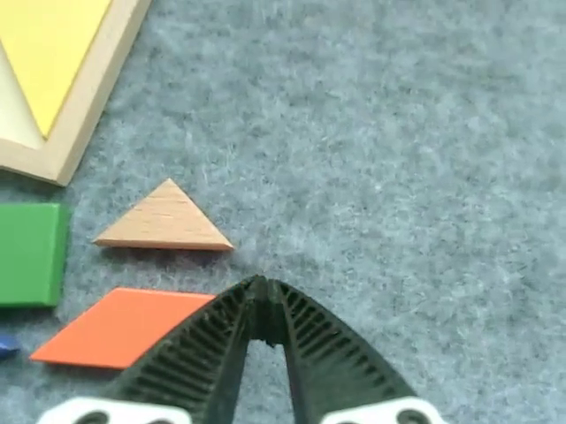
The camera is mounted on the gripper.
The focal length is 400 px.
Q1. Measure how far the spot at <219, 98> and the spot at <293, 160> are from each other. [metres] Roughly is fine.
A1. 0.04 metres

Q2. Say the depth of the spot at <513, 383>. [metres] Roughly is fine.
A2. 0.14 metres

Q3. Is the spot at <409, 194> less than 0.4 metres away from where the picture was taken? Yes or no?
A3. yes

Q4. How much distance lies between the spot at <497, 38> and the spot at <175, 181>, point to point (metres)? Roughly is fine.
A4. 0.15 metres

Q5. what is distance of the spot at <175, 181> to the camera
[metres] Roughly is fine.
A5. 0.15 metres

